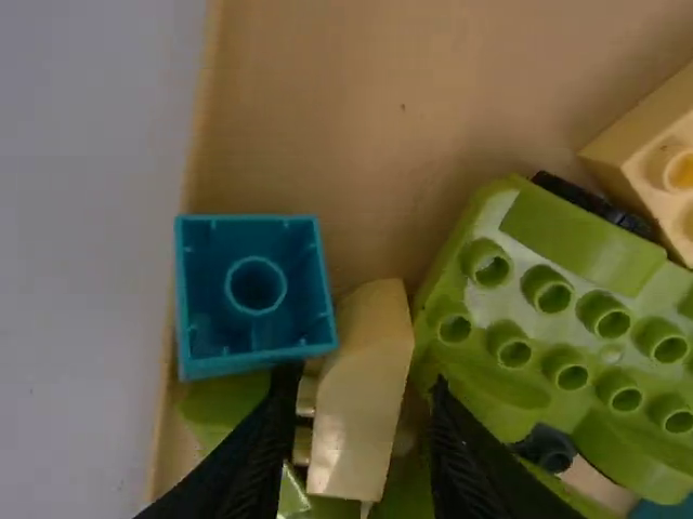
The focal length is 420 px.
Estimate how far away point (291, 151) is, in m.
0.11
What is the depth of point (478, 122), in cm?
10.5
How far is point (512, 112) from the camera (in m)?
0.10
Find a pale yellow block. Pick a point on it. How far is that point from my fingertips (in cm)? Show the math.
Where the fingertips would meet: at (357, 416), depth ≈ 9.5 cm
Pale yellow block: at (363, 417), depth ≈ 9.8 cm
Forward = object depth − fingertip depth = 9.8 − 9.5 = 0.3 cm
Right of the fingertips ≈ 0.1 cm
Down from the fingertips ≈ 0.1 cm
Total distance = √(forward² + right² + down²) = √(0.3² + 0.1² + 0.1²) = 0.3 cm
